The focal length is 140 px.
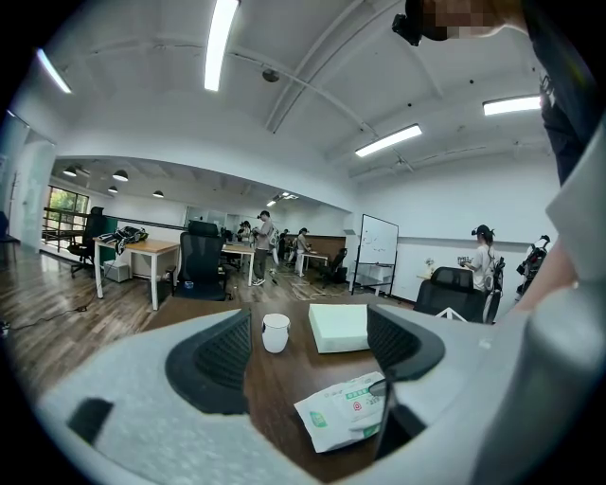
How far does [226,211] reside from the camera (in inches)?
186.06

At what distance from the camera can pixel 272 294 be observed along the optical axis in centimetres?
258.8

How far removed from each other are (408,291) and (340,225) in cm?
281.2

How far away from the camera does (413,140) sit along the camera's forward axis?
2071 millimetres

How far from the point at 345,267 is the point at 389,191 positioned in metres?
2.399

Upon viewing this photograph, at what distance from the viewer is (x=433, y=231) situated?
7.818 ft

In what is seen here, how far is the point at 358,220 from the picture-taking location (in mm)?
4008

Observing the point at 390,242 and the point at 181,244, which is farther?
the point at 390,242

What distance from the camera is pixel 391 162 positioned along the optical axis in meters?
2.934

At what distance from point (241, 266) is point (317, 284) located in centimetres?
242.5

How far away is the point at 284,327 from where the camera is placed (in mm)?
340

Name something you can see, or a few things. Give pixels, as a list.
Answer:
- pack (346, 412)

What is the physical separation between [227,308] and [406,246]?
3537 millimetres

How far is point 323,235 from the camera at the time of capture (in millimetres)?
5254

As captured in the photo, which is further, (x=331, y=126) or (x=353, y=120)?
(x=331, y=126)

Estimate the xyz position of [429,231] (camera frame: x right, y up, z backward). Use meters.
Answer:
(2.588, 0.188, -2.453)

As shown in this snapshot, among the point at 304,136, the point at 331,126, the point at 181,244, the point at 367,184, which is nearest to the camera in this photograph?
the point at 181,244

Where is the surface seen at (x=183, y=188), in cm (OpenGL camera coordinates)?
(-424.8, 178.8, -388.7)
